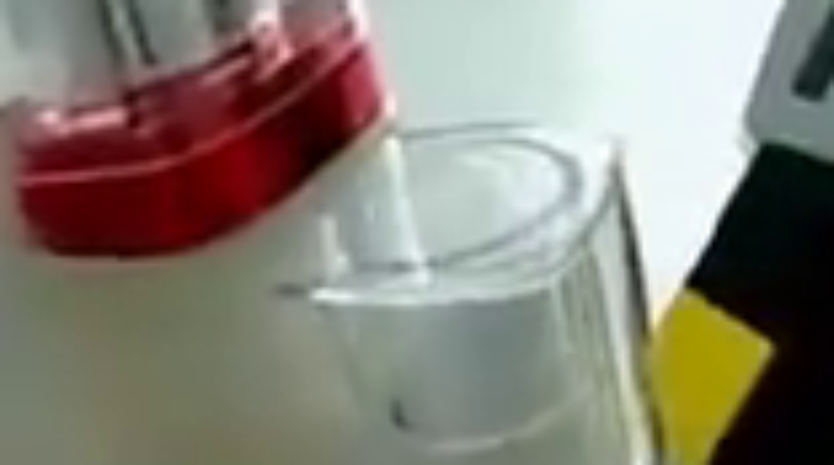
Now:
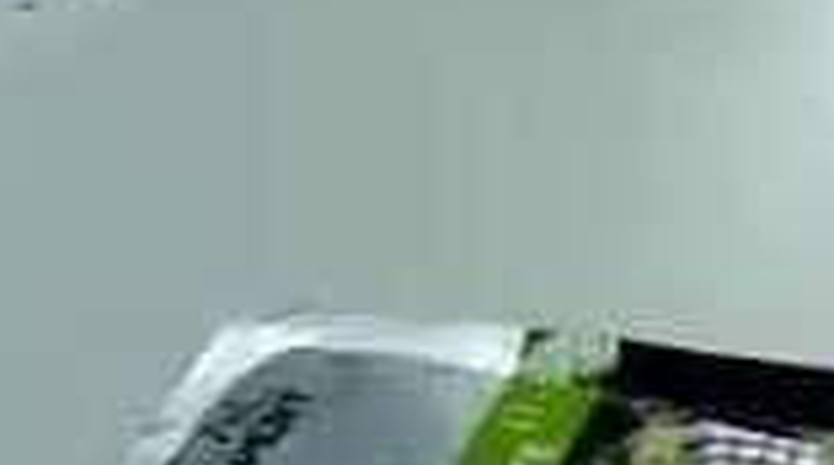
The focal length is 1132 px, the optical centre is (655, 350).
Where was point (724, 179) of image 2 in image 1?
hidden
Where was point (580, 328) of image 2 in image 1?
out of view
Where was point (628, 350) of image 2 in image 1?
out of view
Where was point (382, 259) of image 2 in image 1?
out of view
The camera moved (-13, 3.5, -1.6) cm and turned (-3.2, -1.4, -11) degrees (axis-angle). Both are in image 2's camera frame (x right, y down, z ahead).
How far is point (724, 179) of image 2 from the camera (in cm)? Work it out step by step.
Match in image 1: hidden, so can't triangulate
Estimated depth: about 28.6 cm
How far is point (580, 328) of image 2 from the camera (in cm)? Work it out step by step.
Match in image 1: out of view, so can't triangulate
Estimated depth: about 23.3 cm
